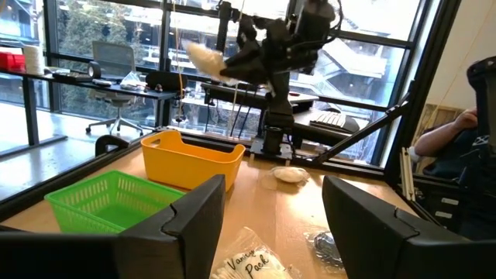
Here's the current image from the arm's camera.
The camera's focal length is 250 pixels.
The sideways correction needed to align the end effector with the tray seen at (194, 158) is 11.8 cm to the left.
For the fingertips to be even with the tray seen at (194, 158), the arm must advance 34.0 cm.
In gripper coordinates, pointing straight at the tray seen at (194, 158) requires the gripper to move down.
